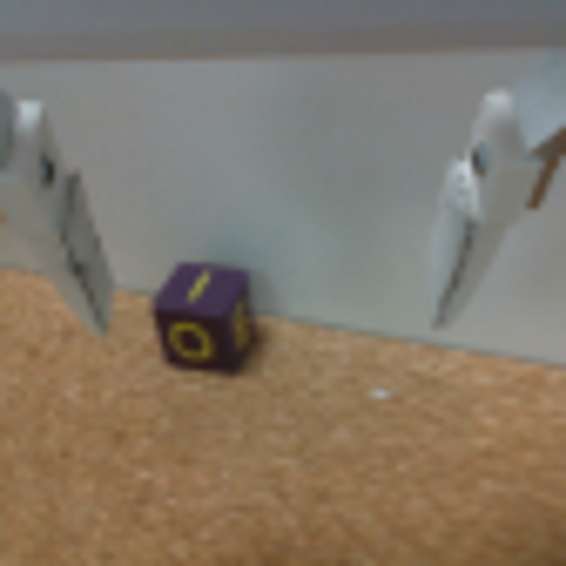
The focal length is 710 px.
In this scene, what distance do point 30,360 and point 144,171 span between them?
0.107 metres

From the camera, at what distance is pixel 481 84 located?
260mm

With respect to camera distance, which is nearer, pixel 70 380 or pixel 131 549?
pixel 131 549

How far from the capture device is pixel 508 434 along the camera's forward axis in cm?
28.9

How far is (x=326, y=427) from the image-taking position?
0.298 meters

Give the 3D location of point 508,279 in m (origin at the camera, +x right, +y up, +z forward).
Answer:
(0.092, 0.002, 0.300)

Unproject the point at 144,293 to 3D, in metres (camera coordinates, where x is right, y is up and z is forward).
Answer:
(-0.077, -0.005, 0.375)

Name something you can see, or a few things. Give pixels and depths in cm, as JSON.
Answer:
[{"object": "purple block", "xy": [198, 320], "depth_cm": 31.1}]

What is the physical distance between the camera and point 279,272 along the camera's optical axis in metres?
0.339

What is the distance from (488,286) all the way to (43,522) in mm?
203

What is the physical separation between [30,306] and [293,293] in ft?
0.466

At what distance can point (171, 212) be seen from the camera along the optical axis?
1.117 feet

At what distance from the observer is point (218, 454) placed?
0.292 metres

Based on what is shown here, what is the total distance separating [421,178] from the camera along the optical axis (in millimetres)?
288

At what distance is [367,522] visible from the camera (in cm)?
26.2

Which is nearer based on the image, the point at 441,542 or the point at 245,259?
the point at 441,542

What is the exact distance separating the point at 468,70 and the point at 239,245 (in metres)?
0.133
